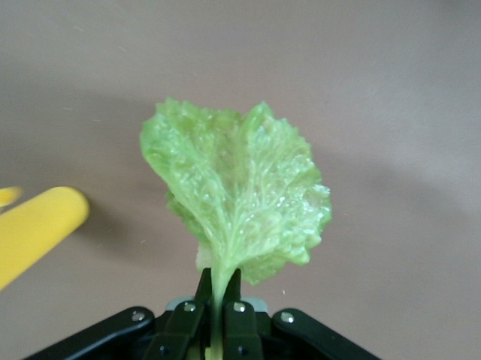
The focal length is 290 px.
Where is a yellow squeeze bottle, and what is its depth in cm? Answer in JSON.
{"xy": [33, 229], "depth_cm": 23.3}
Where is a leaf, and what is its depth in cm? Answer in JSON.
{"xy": [241, 196], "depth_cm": 14.1}
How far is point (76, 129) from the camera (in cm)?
28.5
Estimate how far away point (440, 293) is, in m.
0.34
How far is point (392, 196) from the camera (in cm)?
30.8
